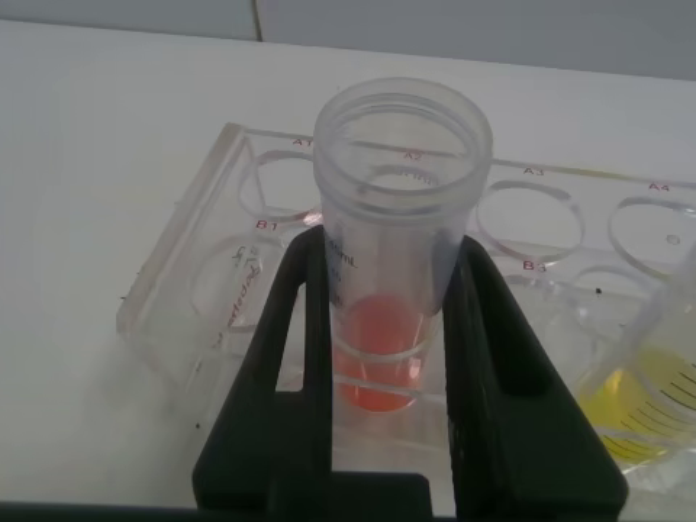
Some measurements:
Between pixel column 476, row 299 and the rack @ column 197, row 290, the greater distance from the camera belongs to the rack @ column 197, row 290.
Looking at pixel column 379, row 157 and pixel column 606, row 103, what sits nearer the lens is pixel column 379, row 157.
The estimated depth of pixel column 203, row 276 from the camera is 208 mm.
The actual distance between pixel column 329, row 264 and the rack @ column 197, row 290 is close to 106 mm.
Between pixel column 260, row 499 and pixel column 329, row 264, the more distant from the lens is pixel column 329, row 264.
In the real scene, pixel column 503, row 428 and pixel column 379, row 157 are separated by 70 mm, point to point.
The range from the camera to pixel column 503, row 428 is 74 mm.
